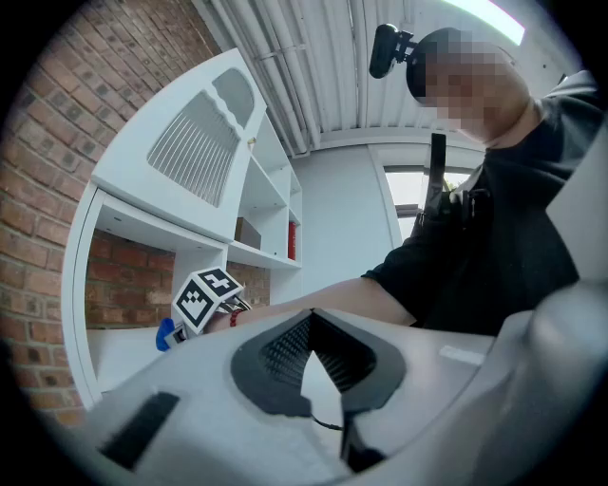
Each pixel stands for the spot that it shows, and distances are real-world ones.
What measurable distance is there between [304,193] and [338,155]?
681 millimetres

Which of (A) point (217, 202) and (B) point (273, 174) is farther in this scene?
(B) point (273, 174)

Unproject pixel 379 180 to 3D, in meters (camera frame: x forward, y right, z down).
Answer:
(1.384, 0.778, -0.649)

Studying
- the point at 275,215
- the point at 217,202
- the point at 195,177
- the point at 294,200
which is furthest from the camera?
the point at 294,200

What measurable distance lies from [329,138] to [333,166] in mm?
419

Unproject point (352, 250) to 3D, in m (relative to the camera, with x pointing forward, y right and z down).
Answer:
(1.255, 0.412, 0.082)

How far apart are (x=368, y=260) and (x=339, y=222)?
1.451ft

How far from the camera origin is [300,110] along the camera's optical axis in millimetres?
1258

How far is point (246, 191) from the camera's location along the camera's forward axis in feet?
2.12

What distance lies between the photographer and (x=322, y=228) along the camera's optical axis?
1376 mm

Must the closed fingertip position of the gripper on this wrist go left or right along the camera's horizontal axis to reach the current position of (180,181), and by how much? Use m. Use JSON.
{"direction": "left", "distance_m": 0.240}

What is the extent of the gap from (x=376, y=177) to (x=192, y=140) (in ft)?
5.36

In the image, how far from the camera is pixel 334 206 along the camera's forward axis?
1.41m

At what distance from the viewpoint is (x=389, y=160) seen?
1670 millimetres

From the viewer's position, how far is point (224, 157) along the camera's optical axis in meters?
0.31

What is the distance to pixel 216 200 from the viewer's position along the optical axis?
0.944ft

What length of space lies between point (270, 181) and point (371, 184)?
1.22m

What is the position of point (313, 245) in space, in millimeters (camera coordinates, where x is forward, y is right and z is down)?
(1347, 57, 41)

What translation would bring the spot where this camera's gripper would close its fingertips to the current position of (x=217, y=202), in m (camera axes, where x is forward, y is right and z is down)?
(0.181, -0.212, -0.141)

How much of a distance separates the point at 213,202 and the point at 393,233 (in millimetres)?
1374

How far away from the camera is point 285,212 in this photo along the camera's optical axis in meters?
0.80

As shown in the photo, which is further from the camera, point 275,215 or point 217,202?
point 275,215

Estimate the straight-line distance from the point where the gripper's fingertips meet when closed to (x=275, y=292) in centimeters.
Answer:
97.5

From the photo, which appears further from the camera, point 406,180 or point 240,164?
point 406,180

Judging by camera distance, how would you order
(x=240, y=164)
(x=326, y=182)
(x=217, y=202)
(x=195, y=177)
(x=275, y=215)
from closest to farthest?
(x=195, y=177), (x=217, y=202), (x=240, y=164), (x=275, y=215), (x=326, y=182)

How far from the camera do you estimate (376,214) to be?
51.05 inches

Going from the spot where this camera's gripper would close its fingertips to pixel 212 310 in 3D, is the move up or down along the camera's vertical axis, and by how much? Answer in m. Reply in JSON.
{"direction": "down", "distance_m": 0.040}
